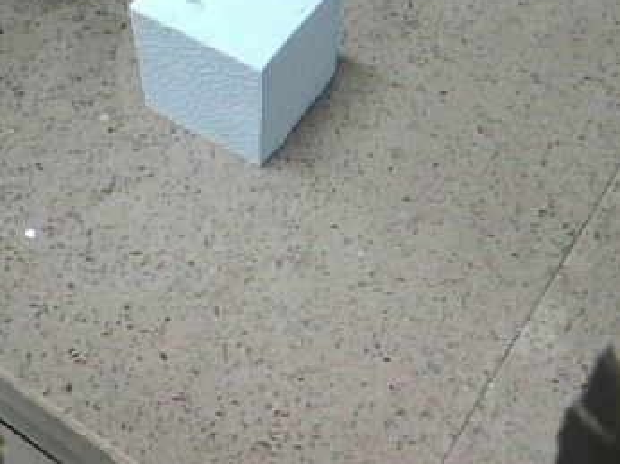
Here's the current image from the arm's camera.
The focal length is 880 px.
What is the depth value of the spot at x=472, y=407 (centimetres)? Its depth is about 31.6 cm.
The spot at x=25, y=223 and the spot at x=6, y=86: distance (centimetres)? My estimate is 7.2 cm.
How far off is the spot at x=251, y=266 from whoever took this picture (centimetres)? Maybe 34.1 cm.
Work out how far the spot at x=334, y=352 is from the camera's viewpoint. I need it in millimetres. 324 mm from the camera.
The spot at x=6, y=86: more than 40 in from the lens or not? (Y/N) N
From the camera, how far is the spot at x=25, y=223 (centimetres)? It's about 34.5 cm away.
